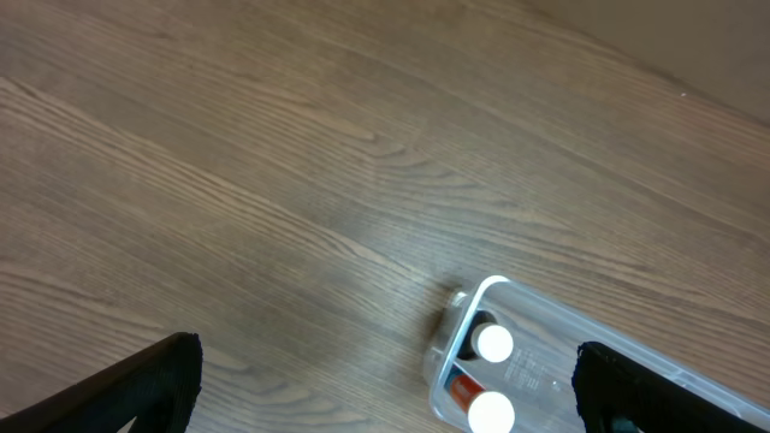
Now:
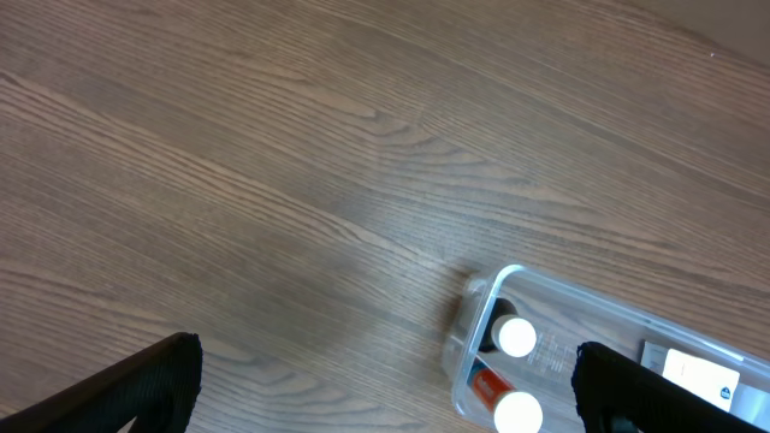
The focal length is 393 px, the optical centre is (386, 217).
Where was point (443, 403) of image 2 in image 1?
[430, 416]
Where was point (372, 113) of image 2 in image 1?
[371, 136]
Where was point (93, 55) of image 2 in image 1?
[110, 73]
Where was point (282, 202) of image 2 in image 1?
[282, 216]
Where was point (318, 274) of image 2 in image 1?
[314, 287]
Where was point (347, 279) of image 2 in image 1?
[342, 292]
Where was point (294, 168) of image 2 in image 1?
[295, 185]
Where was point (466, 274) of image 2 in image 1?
[451, 289]
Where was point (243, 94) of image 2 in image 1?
[250, 114]
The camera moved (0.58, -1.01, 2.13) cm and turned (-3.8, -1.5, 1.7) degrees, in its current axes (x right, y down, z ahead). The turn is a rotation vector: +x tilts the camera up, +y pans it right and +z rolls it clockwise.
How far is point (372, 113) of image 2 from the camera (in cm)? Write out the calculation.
Match in image 1: (371, 136)
Lens distortion: small
Without the rotation = (371, 136) rotated by (3.8, 1.5, -1.7) degrees = (378, 109)
Parallax in x = 378 − 372 = 6 px, too small to triangulate
Estimated depth ≈ 42.3 cm
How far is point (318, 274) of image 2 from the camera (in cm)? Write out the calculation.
Match in image 1: (314, 287)
Lens distortion: small
Without the rotation = (314, 287) rotated by (3.8, 1.5, -1.7) degrees = (327, 262)
Parallax in y = 262 − 274 = -12 px
Pixels from centre = 262 − 217 = 45 px
Depth = (focal length × move down − pixels from centre × move ahead) / parallax = (393 × (-1.01) − 45 × 2.13) / (-12) = (-396.93 − 95.85) / (-12) = -492.78 / (-12) = 41.1 cm
